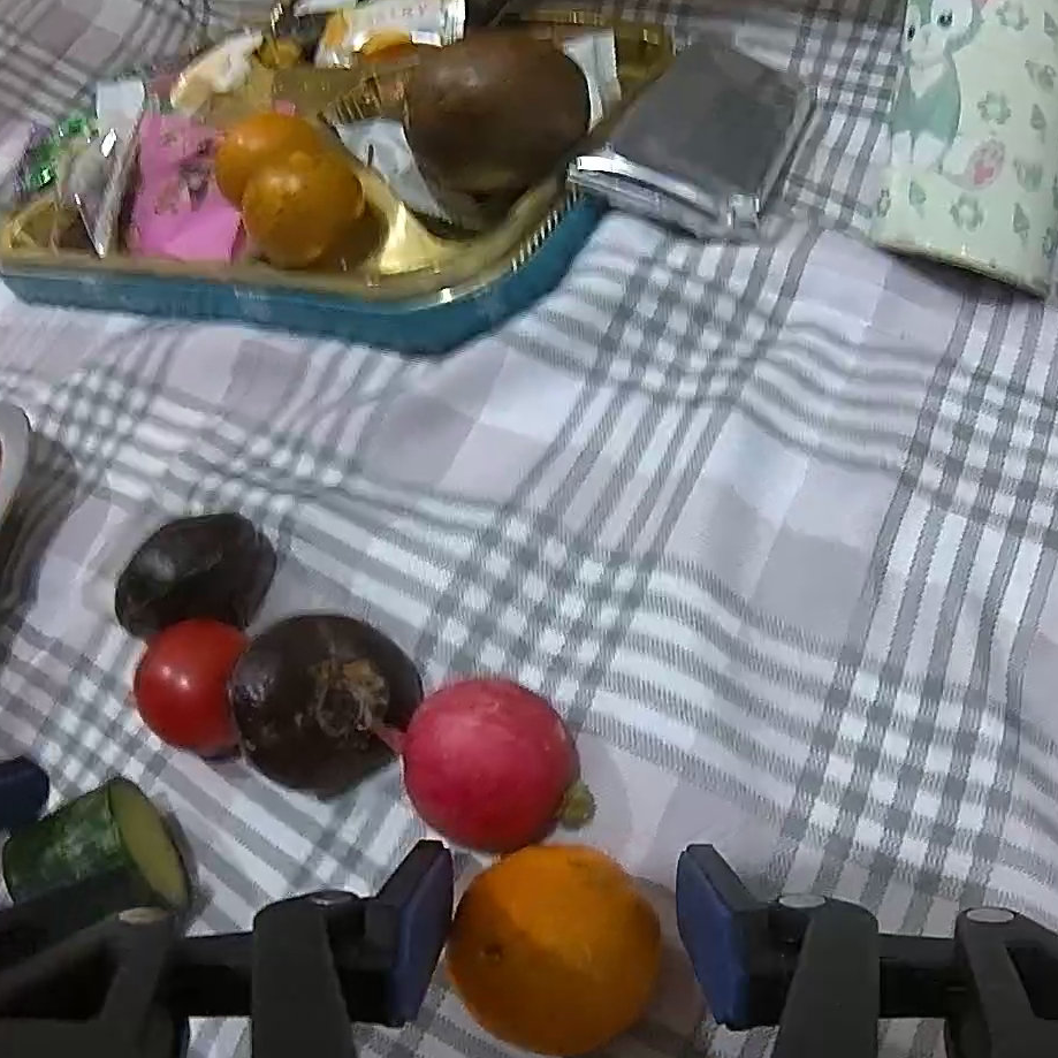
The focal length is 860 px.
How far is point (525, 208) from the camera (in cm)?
23.9
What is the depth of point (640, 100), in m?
0.259
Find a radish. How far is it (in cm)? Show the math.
Location: (489, 763)
Edge pixels: (413, 806), (560, 714)
Size in pixels = sqrt((560 - 413)^2 + (806 - 714)^2) = 173 px
Real size ≈ 3.5 cm
Depth = focal length * real size / size in pixels = 860 * 3.5 / 173 = 17.4 cm
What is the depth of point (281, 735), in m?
0.178
